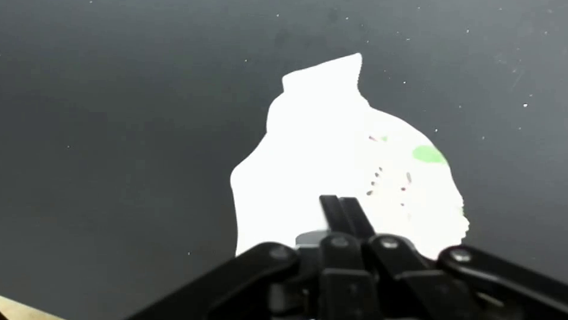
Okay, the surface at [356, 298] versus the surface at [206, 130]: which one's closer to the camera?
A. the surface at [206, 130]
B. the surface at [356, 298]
B.
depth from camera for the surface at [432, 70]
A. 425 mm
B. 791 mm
A.
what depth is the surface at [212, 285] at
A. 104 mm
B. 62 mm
A.
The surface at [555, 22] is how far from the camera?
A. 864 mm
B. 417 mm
B.
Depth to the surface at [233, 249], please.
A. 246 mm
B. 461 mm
B.
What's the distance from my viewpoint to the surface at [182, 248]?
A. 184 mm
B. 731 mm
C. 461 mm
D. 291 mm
C.
